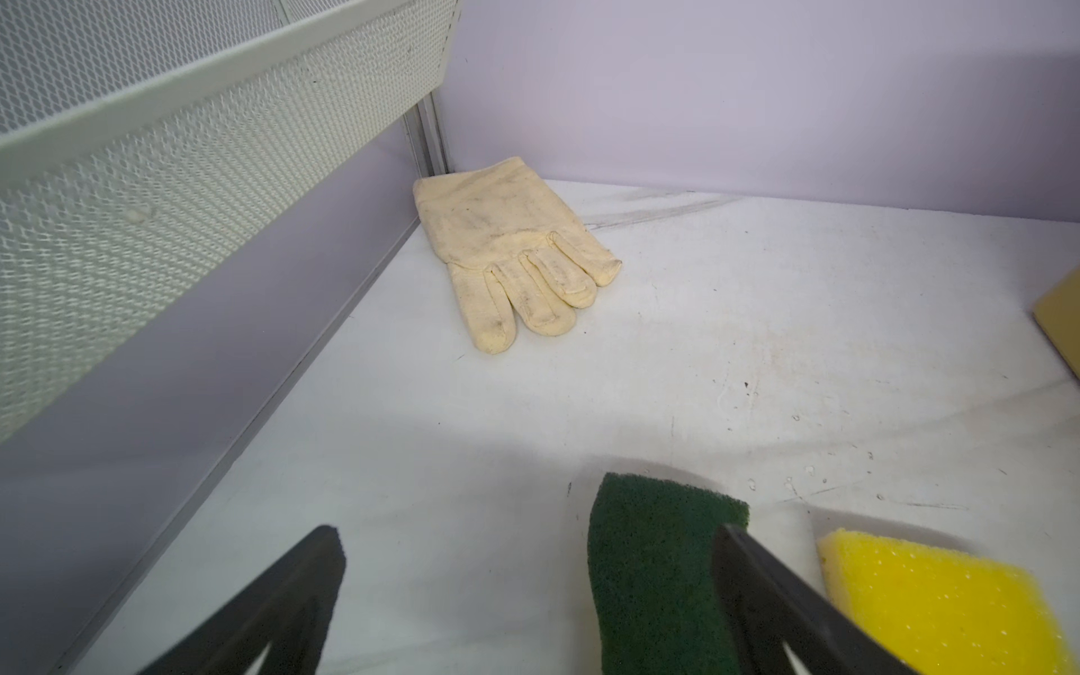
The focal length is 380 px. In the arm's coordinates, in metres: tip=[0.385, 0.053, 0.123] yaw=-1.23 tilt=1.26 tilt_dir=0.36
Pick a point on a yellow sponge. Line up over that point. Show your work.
Yellow sponge: pixel (954, 610)
Where the gripper would land: (550, 631)
Offset right in the image ≈ 0.158 m
Offset up in the image ≈ 0.000 m
Image right, in the arm's axes = (cos(yaw), sin(yaw)) = (cos(-1.23), sin(-1.23)) = (0.334, -0.942)
Image up, in the arm's axes = (-sin(yaw), cos(yaw)) = (0.942, 0.334)
Move = offset right × image right + offset up × image up = 0.158 × (0.334, -0.942) + 0.000 × (0.942, 0.334) = (0.053, -0.149) m
Target = tip + move = (0.385, 0.053) + (0.053, -0.149) = (0.438, -0.096) m
Length of the move = √(0.053² + (-0.149)²) = 0.158 m
Already lined up (within 0.02 m)? 0.158 ≥ 0.02, so no
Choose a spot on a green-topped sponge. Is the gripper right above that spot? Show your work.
Green-topped sponge: pixel (654, 521)
Where the gripper would land: (550, 631)
Offset right in the image ≈ 0.050 m
Offset up in the image ≈ 0.034 m
Image right, in the arm's axes = (cos(yaw), sin(yaw)) = (cos(-1.23), sin(-1.23)) = (0.334, -0.942)
Image up, in the arm's axes = (-sin(yaw), cos(yaw)) = (0.942, 0.334)
Move = offset right × image right + offset up × image up = 0.050 × (0.334, -0.942) + 0.034 × (0.942, 0.334) = (0.049, -0.036) m
Target = tip + move = (0.385, 0.053) + (0.049, -0.036) = (0.434, 0.017) m
Length of the move = √(0.049² + (-0.036)²) = 0.061 m
Lined up (within 0.02 m)? 0.061 ≥ 0.02, so no
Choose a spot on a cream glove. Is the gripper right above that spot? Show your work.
Cream glove: pixel (523, 256)
Where the gripper would land: (550, 631)
Offset right in the image ≈ -0.012 m
Offset up in the image ≈ 0.241 m
Image right, in the arm's axes = (cos(yaw), sin(yaw)) = (cos(-1.23), sin(-1.23)) = (0.334, -0.942)
Image up, in the arm's axes = (-sin(yaw), cos(yaw)) = (0.942, 0.334)
Move = offset right × image right + offset up × image up = -0.012 × (0.334, -0.942) + 0.241 × (0.942, 0.334) = (0.223, 0.092) m
Target = tip + move = (0.385, 0.053) + (0.223, 0.092) = (0.608, 0.145) m
Length of the move = √(0.223² + 0.092²) = 0.241 m
Lined up (within 0.02 m)? 0.241 ≥ 0.02, so no
